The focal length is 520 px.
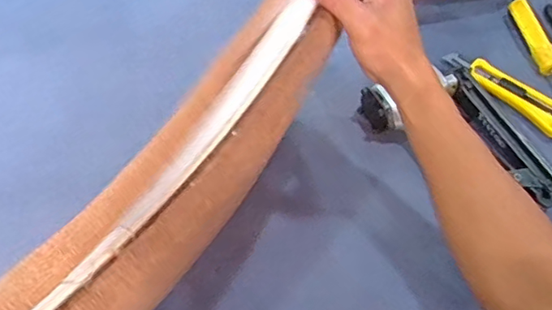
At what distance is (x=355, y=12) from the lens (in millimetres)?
374

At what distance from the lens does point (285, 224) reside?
510mm

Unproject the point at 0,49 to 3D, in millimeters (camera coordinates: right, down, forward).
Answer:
(-330, -127, 670)

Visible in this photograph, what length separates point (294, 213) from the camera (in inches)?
20.25

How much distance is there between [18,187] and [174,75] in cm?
19.7

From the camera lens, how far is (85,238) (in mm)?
270

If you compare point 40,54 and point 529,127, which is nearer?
point 529,127

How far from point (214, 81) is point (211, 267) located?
22.7cm

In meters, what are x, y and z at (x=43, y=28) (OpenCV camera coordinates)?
(-0.282, -0.154, 0.676)

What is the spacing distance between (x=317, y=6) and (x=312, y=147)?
0.193 meters

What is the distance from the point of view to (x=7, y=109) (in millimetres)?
616

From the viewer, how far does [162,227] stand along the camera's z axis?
306mm

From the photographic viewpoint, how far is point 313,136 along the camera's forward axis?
0.563 m

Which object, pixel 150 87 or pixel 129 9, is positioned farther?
pixel 129 9

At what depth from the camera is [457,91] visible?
0.563 m

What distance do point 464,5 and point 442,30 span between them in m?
0.039

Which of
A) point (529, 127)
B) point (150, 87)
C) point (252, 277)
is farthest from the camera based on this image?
point (150, 87)

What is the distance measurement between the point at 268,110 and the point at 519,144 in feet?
1.003

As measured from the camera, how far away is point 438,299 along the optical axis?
1.548 ft

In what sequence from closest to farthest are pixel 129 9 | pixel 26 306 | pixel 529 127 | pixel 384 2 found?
pixel 26 306 → pixel 384 2 → pixel 529 127 → pixel 129 9

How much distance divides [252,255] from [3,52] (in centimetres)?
40.9

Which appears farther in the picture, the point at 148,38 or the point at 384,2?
the point at 148,38

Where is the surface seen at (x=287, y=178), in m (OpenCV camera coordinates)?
(0.012, 0.024, 0.529)
